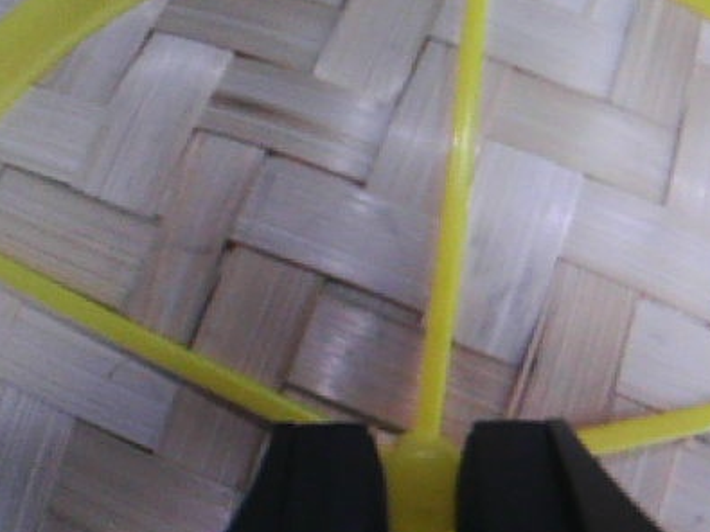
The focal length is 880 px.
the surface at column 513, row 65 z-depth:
146 millimeters.
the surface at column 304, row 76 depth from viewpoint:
146 millimeters.
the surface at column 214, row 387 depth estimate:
132 millimeters.
